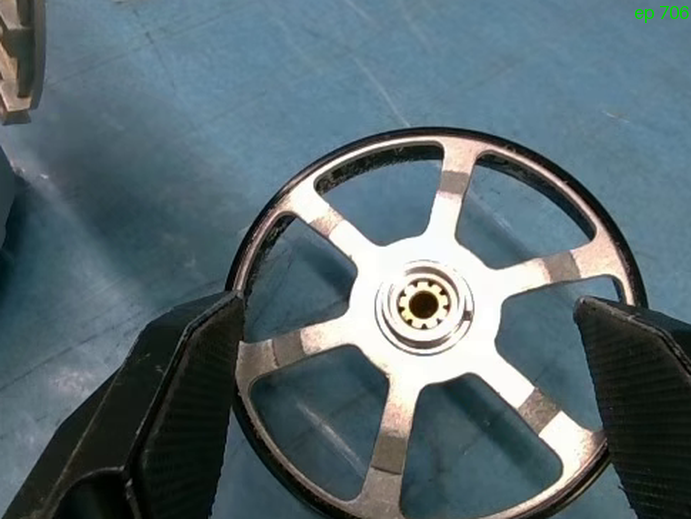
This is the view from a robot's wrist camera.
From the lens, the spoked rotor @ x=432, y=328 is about 0.115 meters away.
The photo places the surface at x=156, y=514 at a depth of 0.063 meters.
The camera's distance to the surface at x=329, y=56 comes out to 0.192 meters.
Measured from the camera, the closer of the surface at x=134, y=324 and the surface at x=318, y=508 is the surface at x=318, y=508.
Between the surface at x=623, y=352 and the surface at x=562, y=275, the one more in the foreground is the surface at x=623, y=352.
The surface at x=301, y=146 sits 0.170 meters from the camera.
